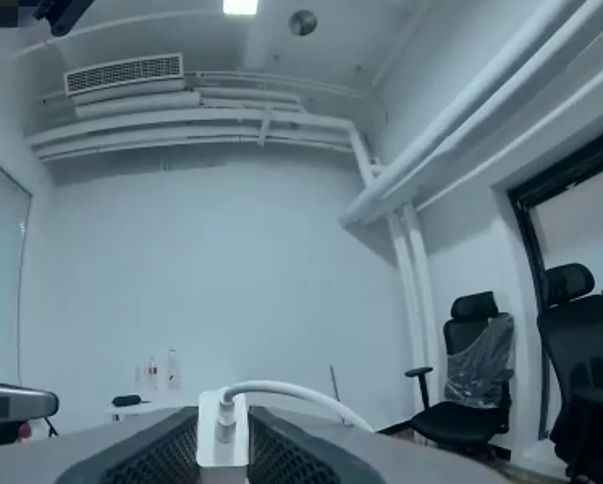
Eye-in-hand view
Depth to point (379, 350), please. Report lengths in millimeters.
2194 millimeters.

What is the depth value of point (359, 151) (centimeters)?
Around 225.9 centimeters.

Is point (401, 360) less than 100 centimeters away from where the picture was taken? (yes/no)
No.

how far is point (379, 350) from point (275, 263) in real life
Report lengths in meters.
My estimate is 1.266 meters.

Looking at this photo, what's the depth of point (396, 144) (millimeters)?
Roughly 2277 millimeters.

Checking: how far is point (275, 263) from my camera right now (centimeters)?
210.9 centimeters.

